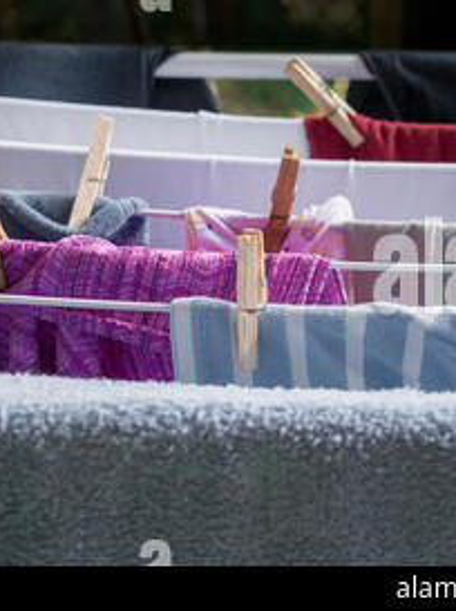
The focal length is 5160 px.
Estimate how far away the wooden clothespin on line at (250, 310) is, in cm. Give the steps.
Opposite edges: (251, 228), (251, 373)
Real size: about 10.0 cm
Apparent size = 373 - 228 = 145 px
Distance from the camera = focal length * real size / apparent size = 5160 * 10.0 / 145 = 355.9 cm
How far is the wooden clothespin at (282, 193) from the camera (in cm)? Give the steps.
Opposite edges: (293, 148), (271, 252)
Real size: about 7.6 cm
Apparent size = sqrt((293 - 271)^2 + (252 - 148)^2) = 106 px
Distance from the camera = focal length * real size / apparent size = 5160 * 7.6 / 106 = 370.0 cm
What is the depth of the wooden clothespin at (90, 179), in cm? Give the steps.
Opposite edges: (110, 116), (78, 228)
Real size: about 8.4 cm
Apparent size = sqrt((110 - 78)^2 + (228 - 116)^2) = 116 px
Distance from the camera = focal length * real size / apparent size = 5160 * 8.4 / 116 = 373.7 cm
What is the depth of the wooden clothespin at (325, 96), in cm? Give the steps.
Opposite edges: (289, 60), (364, 141)
Real size: about 8.2 cm
Apparent size = sqrt((364 - 289)^2 + (141 - 60)^2) = 110 px
Distance from the camera = focal length * real size / apparent size = 5160 * 8.2 / 110 = 384.7 cm
